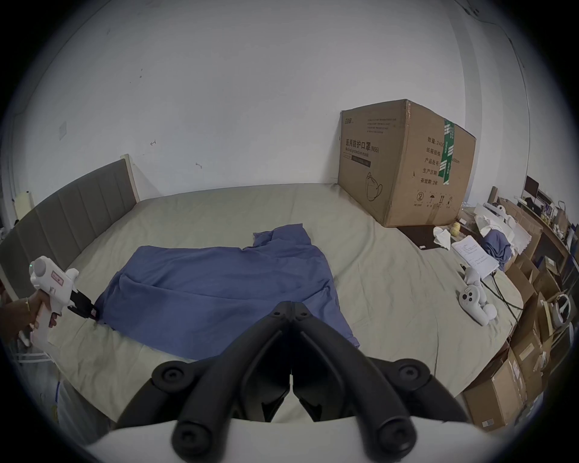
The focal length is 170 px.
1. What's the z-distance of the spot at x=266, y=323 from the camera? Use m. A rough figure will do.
0.08 metres
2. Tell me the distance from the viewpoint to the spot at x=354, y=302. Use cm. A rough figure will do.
33 centimetres
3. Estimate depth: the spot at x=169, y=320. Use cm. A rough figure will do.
27 centimetres
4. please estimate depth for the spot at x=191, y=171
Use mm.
967 millimetres
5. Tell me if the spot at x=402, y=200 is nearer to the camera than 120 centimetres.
yes
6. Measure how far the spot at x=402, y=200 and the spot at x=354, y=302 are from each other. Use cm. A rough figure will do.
46 centimetres
